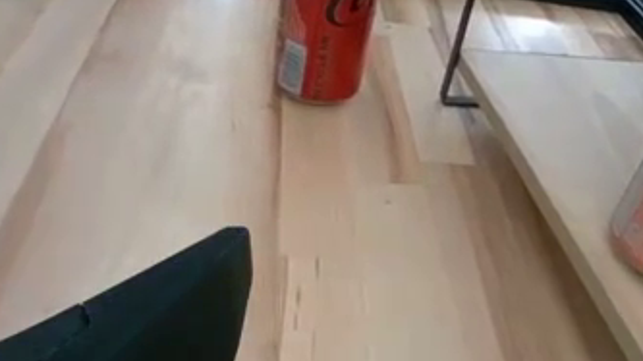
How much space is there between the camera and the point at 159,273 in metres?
0.088

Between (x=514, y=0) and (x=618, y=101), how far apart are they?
0.273 m

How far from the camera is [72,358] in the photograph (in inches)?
2.61

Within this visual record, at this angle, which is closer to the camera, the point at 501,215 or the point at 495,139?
the point at 501,215

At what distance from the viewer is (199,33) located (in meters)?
0.511

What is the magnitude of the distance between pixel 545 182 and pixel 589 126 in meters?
0.081

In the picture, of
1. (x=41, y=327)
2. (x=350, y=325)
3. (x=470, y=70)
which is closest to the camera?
(x=41, y=327)

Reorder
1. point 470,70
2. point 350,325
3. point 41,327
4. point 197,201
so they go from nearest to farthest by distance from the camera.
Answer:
1. point 41,327
2. point 350,325
3. point 197,201
4. point 470,70

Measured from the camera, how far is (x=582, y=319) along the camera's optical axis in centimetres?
33.3

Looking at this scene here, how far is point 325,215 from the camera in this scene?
0.372m

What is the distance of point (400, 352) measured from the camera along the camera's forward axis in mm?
306

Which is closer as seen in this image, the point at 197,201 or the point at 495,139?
the point at 197,201

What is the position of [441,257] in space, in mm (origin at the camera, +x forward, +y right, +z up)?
(357, 70, -44)

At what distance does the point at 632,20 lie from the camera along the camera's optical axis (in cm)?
65.2

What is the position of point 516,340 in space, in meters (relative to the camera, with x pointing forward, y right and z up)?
(0.319, 0.102, -0.083)

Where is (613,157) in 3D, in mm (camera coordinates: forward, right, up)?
(372, 184, 14)

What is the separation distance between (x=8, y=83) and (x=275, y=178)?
187mm

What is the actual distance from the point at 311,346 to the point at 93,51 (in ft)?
0.943

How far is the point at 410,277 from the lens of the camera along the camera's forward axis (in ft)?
1.126

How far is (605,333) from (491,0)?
0.432 m

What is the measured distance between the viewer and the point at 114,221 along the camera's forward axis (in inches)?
13.71

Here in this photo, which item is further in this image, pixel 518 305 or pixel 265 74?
pixel 265 74

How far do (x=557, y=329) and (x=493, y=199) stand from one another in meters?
0.102
